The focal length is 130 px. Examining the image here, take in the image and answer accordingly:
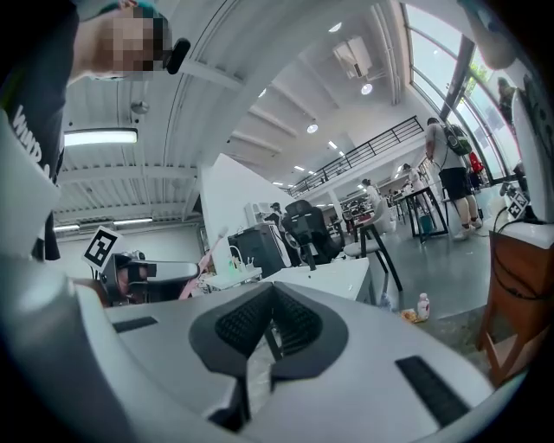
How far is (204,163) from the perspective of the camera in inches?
80.59

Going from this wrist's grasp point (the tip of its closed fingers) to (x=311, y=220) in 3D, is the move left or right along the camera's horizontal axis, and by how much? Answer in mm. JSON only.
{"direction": "right", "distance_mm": 369}

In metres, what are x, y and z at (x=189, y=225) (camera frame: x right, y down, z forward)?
(-3.036, 0.249, 4.034)

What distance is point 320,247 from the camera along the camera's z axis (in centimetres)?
141.5

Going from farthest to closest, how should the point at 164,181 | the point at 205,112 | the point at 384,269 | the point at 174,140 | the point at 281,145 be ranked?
the point at 281,145, the point at 164,181, the point at 174,140, the point at 205,112, the point at 384,269

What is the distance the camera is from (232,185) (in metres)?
3.324

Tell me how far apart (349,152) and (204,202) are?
19.759 ft

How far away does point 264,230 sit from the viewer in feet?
6.504

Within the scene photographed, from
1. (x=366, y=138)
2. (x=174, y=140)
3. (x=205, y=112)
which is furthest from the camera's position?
(x=366, y=138)

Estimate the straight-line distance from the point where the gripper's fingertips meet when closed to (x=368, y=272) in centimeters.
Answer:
69.4

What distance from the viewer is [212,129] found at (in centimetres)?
156.6

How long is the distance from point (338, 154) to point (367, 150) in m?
1.691

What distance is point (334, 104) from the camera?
4.503m

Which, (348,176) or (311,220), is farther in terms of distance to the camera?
(348,176)

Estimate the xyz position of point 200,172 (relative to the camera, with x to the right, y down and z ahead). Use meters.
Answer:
(-1.359, -0.809, 2.065)

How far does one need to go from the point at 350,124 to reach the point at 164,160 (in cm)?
698.2

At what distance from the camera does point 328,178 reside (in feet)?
19.759

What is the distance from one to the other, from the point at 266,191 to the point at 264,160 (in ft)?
12.960

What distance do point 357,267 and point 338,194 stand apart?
6.379 m

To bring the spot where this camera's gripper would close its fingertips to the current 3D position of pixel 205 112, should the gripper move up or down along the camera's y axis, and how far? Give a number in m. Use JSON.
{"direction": "up", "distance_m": 1.485}

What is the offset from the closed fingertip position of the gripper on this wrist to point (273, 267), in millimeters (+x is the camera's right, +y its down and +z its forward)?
(-50, 657, 1699)

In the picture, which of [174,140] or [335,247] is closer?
[335,247]

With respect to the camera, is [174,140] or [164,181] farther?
[164,181]

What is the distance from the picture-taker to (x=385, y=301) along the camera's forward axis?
1.949 feet

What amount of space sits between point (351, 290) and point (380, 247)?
0.665 m

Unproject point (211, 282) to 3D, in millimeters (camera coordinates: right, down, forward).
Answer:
(-760, 749, 1344)

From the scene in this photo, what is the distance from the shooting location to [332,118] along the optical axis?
5.026m
